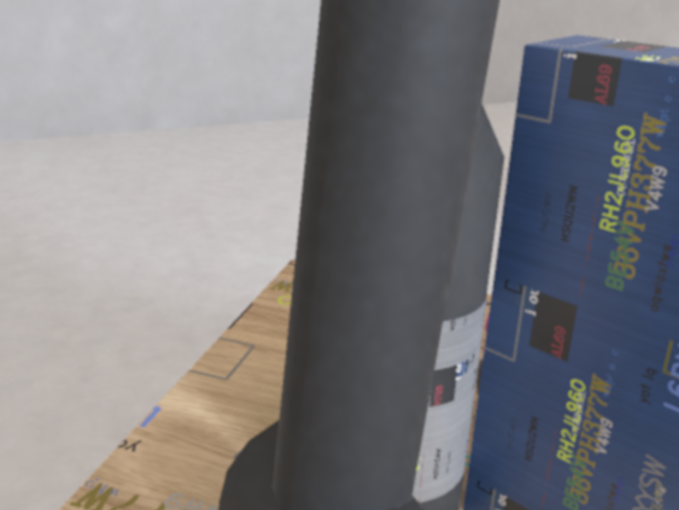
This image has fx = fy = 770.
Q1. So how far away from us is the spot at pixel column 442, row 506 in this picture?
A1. 45.4 cm

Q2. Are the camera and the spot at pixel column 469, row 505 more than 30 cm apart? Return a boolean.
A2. true

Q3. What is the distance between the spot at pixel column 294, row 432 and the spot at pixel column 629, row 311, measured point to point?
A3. 20.3 cm

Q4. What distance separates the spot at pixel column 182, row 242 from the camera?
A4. 255.5 cm

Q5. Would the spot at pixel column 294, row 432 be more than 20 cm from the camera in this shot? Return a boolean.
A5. true

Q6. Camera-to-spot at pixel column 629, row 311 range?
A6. 38.2 cm

